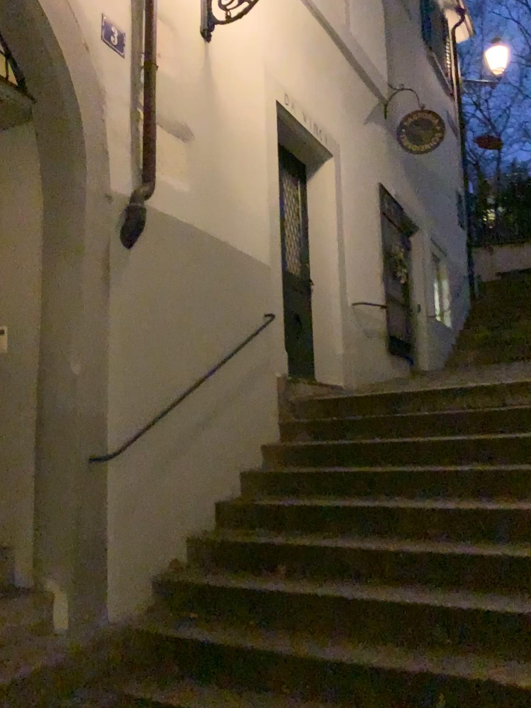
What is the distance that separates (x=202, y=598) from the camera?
132 inches

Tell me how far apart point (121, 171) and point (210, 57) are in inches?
59.1

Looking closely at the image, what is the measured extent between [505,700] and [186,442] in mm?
2155

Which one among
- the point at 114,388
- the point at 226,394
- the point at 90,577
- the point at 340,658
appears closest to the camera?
the point at 340,658

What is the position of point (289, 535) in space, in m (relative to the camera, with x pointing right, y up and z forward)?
(0.13, -1.01, 3.56)

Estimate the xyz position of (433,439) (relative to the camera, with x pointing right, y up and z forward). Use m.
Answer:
(1.10, -0.56, 4.19)

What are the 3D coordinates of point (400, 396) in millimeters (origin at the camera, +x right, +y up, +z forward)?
(1017, -325, 4830)

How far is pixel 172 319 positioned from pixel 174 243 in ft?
1.56

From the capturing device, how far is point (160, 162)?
3868 millimetres

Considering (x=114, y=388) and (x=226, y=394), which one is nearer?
(x=114, y=388)

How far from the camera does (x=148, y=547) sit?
3.44m

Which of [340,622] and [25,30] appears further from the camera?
[25,30]

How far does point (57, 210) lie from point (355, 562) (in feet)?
7.88

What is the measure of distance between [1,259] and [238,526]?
206 centimetres

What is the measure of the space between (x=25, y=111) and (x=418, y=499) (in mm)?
3020

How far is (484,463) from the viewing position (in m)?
3.78

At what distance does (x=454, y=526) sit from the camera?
129 inches

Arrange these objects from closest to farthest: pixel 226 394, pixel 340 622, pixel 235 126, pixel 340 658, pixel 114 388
pixel 340 658, pixel 340 622, pixel 114 388, pixel 226 394, pixel 235 126

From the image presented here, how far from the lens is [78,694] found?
2710 millimetres

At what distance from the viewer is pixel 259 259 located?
4893 mm

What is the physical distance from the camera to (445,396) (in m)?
4.58

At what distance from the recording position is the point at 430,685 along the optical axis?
7.95ft
